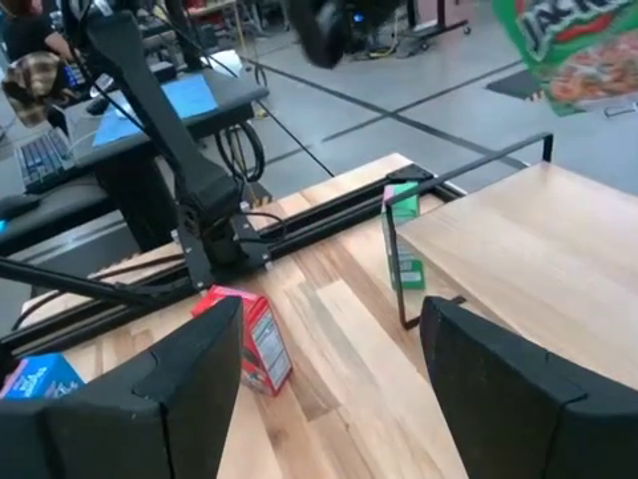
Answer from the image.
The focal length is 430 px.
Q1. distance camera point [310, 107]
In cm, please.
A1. 396.0

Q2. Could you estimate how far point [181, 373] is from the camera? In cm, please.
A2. 6.4

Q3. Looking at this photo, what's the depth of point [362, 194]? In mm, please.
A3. 780

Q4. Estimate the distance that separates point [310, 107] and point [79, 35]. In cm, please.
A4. 358.4

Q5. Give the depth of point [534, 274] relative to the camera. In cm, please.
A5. 35.9

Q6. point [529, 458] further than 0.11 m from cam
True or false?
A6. false

